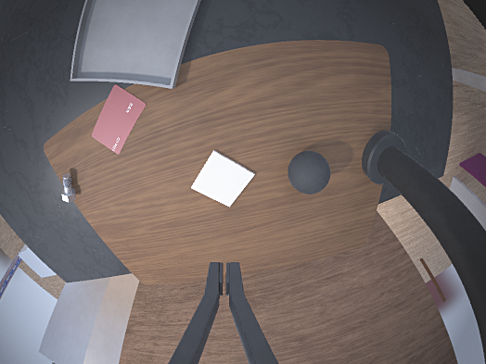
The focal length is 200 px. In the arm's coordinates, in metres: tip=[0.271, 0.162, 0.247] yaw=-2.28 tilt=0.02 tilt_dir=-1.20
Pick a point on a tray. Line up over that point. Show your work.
Tray: at (134, 33)
Going straight down, the gripper lands at: (224, 165)
Error right in the image ≈ -0.106 m
Error up in the image ≈ 0.182 m
Image right, in the arm's axes = (cos(yaw), sin(yaw)) = (cos(-2.28), sin(-2.28)) = (-0.651, -0.759)
Image up, in the arm's axes = (-sin(yaw), cos(yaw)) = (0.759, -0.651)
Move = error right · image right + error up · image up = -0.106 · (-0.651, -0.759) + 0.182 · (0.759, -0.651) = (0.207, -0.038) m
New position = tip + move = (0.271, 0.162) + (0.207, -0.038) = (0.478, 0.124) m
Distance to move = √(0.207² + (-0.038)²) = 0.210 m
Already lined up (within 0.02 m)? 0.210 ≥ 0.02, so no
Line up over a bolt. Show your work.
Bolt: at (69, 189)
Going straight down, the gripper lands at: (224, 165)
Error right in the image ≈ -0.264 m
Error up in the image ≈ -0.024 m
Image right, in the arm's axes = (cos(yaw), sin(yaw)) = (cos(-2.28), sin(-2.28)) = (-0.651, -0.759)
Image up, in the arm's axes = (-sin(yaw), cos(yaw)) = (0.759, -0.651)
Move = error right · image right + error up · image up = -0.264 · (-0.651, -0.759) + (-0.024) · (0.759, -0.651) = (0.154, 0.216) m
New position = tip + move = (0.271, 0.162) + (0.154, 0.216) = (0.425, 0.378) m
Distance to move = √(0.154² + 0.216²) = 0.265 m
Already lined up (within 0.02 m)? 0.265 ≥ 0.02, so no
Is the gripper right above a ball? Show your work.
Ball: at (309, 172)
Going straight down, the gripper lands at: (224, 165)
Error right in the image ≈ 0.098 m
Error up in the image ≈ 0.017 m (measured in the arm's xy plane; from this camera angle, the point appears below the landing spot)
Image right, in the arm's axes = (cos(yaw), sin(yaw)) = (cos(-2.28), sin(-2.28)) = (-0.651, -0.759)
Image up, in the arm's axes = (-sin(yaw), cos(yaw)) = (0.759, -0.651)
Move = error right · image right + error up · image up = 0.098 · (-0.651, -0.759) + 0.017 · (0.759, -0.651) = (-0.051, -0.085) m
New position = tip + move = (0.271, 0.162) + (-0.051, -0.085) = (0.220, 0.077) m
Distance to move = √((-0.051)² + (-0.085)²) = 0.099 m
Lined up (within 0.02 m)? 0.099 ≥ 0.02, so no
